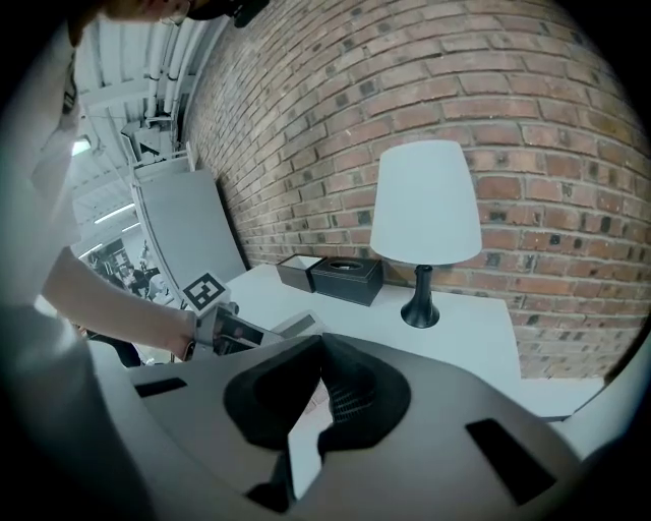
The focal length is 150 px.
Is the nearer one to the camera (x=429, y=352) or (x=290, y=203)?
(x=429, y=352)

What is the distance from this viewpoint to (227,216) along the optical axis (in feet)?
3.653

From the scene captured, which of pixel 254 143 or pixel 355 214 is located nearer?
pixel 355 214

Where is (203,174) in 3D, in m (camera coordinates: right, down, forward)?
(-0.824, -0.563, 0.802)

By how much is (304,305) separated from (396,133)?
559mm

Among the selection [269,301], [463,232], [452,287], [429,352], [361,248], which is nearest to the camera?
[463,232]

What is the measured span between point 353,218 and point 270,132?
503 millimetres

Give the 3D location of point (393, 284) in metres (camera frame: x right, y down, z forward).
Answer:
(0.223, 0.089, 0.480)

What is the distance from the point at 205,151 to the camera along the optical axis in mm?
944

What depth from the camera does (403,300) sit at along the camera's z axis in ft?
1.331

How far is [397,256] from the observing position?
22.4 cm

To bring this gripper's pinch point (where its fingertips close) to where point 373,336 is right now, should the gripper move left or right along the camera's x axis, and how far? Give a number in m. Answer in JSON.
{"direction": "right", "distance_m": 0.119}

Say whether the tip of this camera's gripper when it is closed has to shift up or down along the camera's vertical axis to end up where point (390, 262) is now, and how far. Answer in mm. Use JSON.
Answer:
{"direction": "up", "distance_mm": 39}

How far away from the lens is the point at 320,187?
0.494 m

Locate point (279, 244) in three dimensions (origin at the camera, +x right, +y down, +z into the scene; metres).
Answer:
(-0.249, -0.069, 0.800)

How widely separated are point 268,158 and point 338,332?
28.23 inches

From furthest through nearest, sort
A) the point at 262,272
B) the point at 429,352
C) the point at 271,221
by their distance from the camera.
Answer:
the point at 262,272
the point at 271,221
the point at 429,352

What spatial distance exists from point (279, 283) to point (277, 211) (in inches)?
13.40

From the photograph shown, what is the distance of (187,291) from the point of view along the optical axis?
181mm

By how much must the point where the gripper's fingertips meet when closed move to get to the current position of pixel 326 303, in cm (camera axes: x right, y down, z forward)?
(0.8, 9.6, 37.5)

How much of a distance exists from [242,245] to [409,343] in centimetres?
123.8

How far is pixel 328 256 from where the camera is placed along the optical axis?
0.615 meters

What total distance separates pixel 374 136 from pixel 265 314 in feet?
2.076

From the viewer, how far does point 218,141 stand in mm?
773

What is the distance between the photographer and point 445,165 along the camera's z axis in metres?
0.161

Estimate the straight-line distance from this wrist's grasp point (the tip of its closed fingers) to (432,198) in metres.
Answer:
0.214
